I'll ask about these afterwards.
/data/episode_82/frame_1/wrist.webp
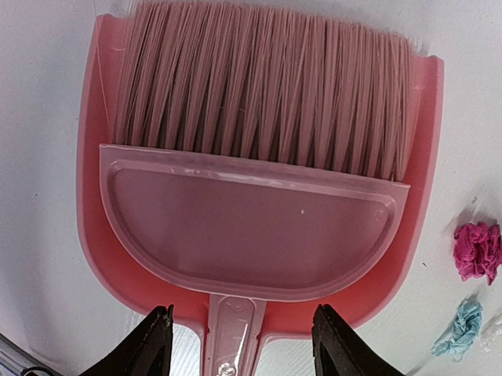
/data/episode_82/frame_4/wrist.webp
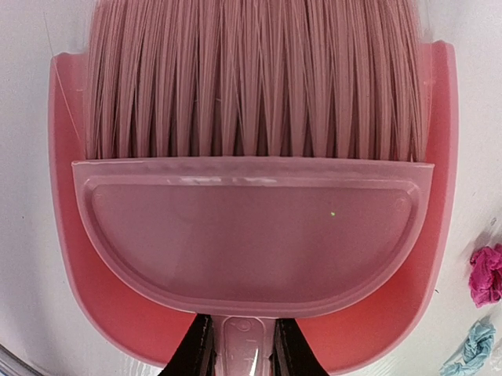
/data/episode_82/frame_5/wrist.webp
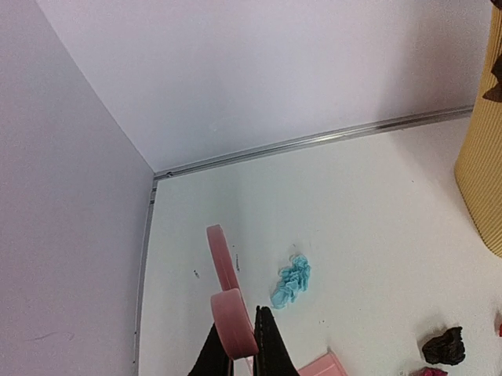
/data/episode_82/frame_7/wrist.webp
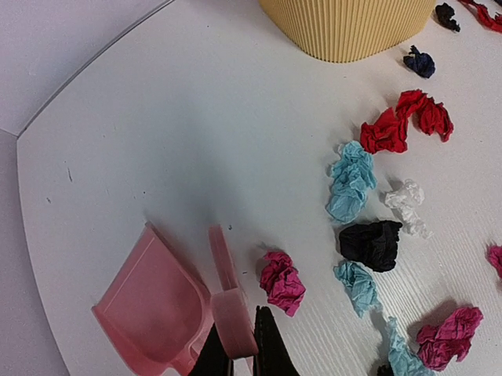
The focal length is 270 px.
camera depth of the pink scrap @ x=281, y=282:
22 cm
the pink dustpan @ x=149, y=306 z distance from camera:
26 cm
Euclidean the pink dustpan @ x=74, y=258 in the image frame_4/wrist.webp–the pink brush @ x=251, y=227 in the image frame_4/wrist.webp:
7 cm
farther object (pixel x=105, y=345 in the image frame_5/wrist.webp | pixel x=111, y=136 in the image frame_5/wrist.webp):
pixel x=111, y=136 in the image frame_5/wrist.webp
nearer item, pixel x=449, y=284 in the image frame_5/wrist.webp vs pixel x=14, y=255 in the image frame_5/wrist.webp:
pixel x=14, y=255 in the image frame_5/wrist.webp
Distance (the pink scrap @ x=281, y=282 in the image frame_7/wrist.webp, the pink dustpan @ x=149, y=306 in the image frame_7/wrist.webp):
15 cm
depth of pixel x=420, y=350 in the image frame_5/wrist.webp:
22 cm
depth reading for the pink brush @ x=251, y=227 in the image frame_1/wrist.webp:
9 cm
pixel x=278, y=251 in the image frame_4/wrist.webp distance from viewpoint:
7 cm
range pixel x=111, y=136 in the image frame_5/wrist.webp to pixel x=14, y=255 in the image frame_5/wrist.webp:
27 cm
